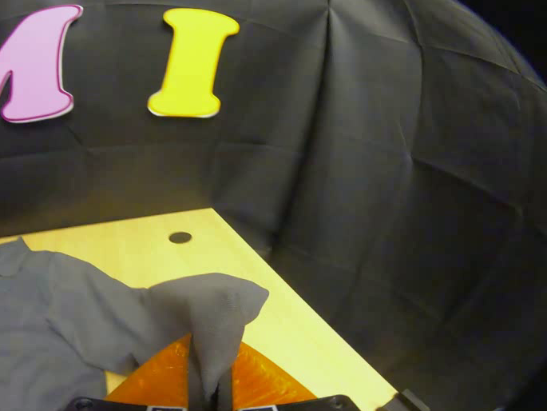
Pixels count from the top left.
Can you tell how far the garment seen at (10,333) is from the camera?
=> 16.5 cm
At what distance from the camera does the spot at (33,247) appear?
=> 38.4 cm
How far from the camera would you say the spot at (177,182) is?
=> 61.8 cm
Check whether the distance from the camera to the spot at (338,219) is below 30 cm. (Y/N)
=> N
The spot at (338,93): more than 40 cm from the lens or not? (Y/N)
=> Y
